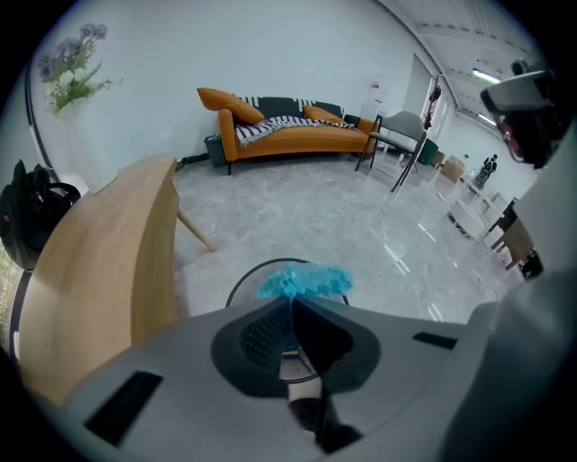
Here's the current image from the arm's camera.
Q: What is the depth value of the orange sofa at column 288, row 132? (in millimetres)
A: 975 millimetres
Q: What is the depth value of the surface at column 370, row 152? (in millimetres)
A: 1456 millimetres
Q: What is the depth value of the surface at column 402, row 161? (in millimetres)
A: 1975 millimetres
Q: What is the depth value of the surface at column 214, row 224? (in millimetres)
A: 707 millimetres
Q: What is the depth value of the surface at column 234, row 159? (in millimetres)
A: 967 millimetres
